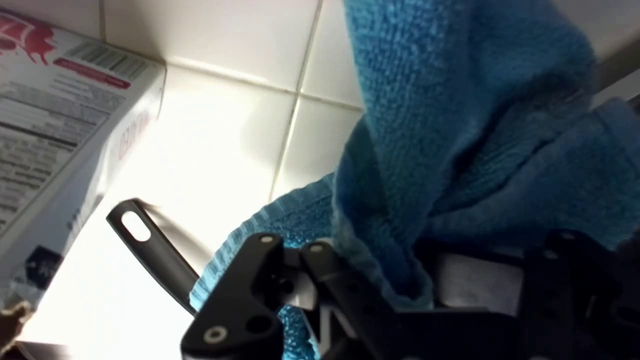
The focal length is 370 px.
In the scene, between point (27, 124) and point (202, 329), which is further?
point (27, 124)

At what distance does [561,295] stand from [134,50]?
22.9cm

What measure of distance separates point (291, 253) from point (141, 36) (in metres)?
0.16

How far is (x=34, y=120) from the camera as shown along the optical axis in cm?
13.9

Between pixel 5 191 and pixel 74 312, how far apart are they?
0.29 m

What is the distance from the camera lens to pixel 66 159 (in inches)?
5.17

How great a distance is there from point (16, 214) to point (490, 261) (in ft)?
0.48

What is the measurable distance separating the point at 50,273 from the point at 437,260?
13.2 cm

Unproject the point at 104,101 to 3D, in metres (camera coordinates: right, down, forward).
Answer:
(-0.097, -0.036, 0.164)

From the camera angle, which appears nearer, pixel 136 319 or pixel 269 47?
pixel 269 47

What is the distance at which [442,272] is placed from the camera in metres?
0.13

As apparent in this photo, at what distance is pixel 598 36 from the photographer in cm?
21.8

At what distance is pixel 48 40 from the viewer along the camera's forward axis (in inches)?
7.22

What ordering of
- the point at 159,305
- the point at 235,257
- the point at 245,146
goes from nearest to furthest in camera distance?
1. the point at 235,257
2. the point at 245,146
3. the point at 159,305

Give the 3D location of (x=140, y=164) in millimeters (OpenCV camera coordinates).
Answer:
(-126, -12, 254)

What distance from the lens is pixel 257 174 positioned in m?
0.27

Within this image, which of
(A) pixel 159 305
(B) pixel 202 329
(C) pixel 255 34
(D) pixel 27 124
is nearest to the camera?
(B) pixel 202 329

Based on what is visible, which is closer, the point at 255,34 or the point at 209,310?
the point at 209,310

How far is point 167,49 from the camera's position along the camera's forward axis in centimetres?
21.1

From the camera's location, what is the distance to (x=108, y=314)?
34.5 centimetres

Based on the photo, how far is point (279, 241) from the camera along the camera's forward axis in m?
0.12

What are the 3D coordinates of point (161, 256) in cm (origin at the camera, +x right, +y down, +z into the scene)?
(-12.6, 5.8, 28.8)

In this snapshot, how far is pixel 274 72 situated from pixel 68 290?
0.27 metres
